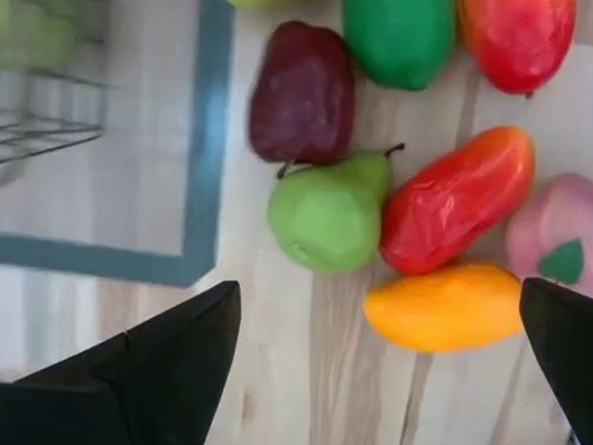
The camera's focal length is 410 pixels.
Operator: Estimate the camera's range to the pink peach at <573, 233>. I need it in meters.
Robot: It's 0.220m away.
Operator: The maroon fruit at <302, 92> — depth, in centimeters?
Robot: Approximately 23.3cm.
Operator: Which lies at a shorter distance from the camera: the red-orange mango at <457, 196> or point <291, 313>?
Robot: The red-orange mango at <457, 196> is the nearer one.
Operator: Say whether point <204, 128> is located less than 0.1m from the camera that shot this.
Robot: no
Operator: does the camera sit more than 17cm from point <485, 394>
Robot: yes
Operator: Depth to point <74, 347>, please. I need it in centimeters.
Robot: About 34.2cm from the camera.
